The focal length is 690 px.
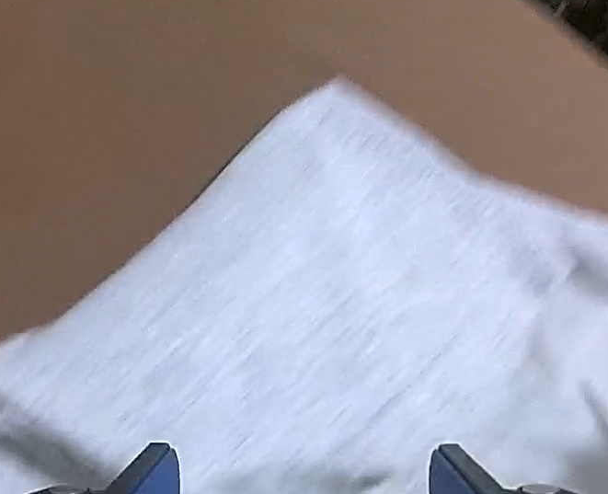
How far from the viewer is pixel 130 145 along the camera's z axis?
1.173 feet

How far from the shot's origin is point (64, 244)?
0.298 m

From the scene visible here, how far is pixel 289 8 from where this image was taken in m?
0.512

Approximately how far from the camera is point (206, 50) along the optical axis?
1.455ft

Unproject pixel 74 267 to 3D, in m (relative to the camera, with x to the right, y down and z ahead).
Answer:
(-0.099, 0.008, 0.289)

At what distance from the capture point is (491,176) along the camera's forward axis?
0.405m

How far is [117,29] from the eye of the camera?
0.445 meters

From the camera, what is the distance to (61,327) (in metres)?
0.256

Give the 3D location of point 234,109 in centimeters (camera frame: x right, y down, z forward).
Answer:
(-4.0, -8.0, 39.8)

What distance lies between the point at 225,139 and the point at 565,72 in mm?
335

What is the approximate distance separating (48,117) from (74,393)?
189 mm

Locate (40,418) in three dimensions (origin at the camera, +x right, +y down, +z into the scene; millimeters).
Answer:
(-93, 59, 227)

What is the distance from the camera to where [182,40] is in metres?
0.448

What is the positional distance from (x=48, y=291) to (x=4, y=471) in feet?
0.290

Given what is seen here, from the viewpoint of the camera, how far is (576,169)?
43.9 cm
